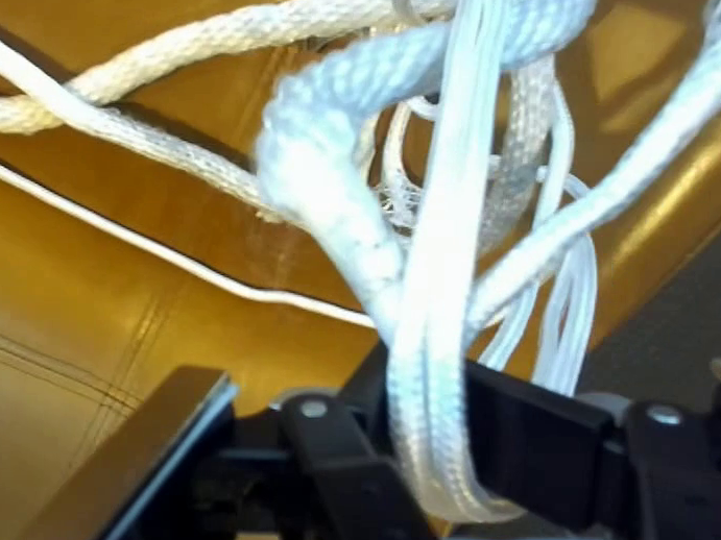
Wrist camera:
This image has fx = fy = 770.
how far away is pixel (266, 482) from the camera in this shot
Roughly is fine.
12 cm
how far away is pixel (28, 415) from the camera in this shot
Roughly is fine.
39 cm
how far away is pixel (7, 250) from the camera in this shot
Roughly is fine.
40 cm
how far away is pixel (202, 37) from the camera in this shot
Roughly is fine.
36 cm
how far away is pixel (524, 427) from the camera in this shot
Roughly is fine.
14 cm
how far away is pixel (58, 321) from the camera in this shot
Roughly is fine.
41 cm
